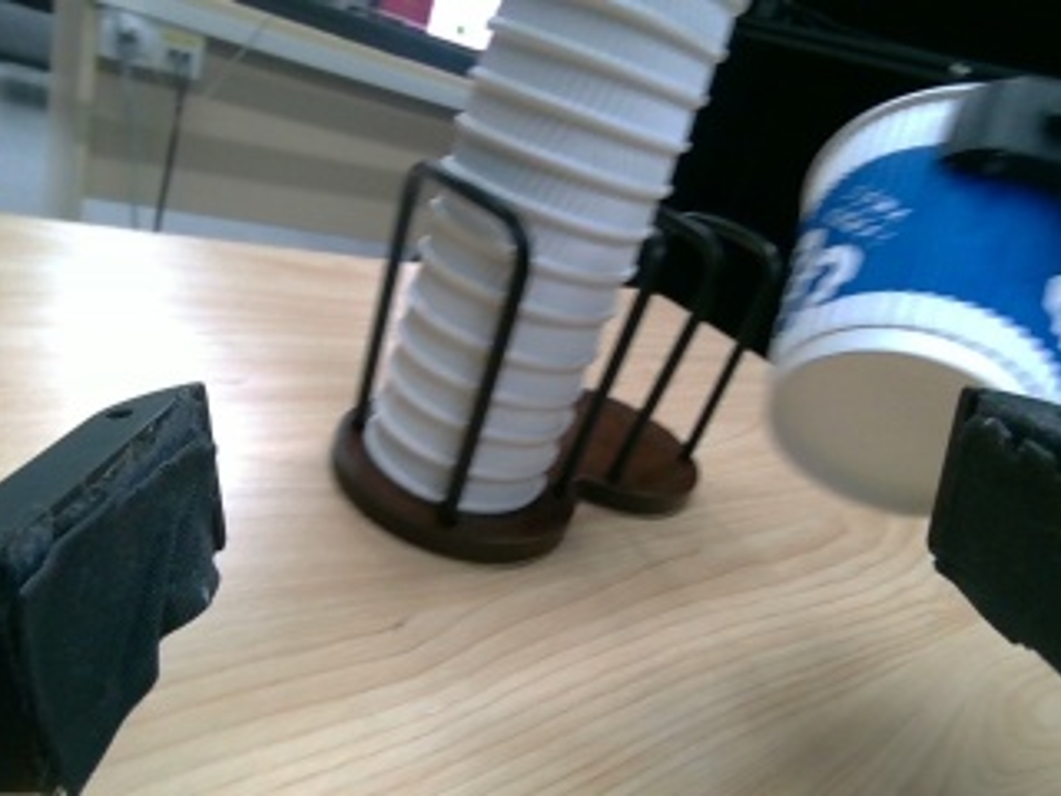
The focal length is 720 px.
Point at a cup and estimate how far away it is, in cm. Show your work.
Position in the image: (946, 290)
Edge pixels: (779, 439), (1032, 186)
Apparent size = sqrt((1032 - 779)**2 + (439 - 186)**2) = 358 px
Real size ~ 7.8 cm
Distance = focal length * real size / apparent size = 720 * 7.8 / 358 = 15.7 cm
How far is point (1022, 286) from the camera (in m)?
0.15
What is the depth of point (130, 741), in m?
0.17
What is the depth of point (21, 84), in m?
3.26
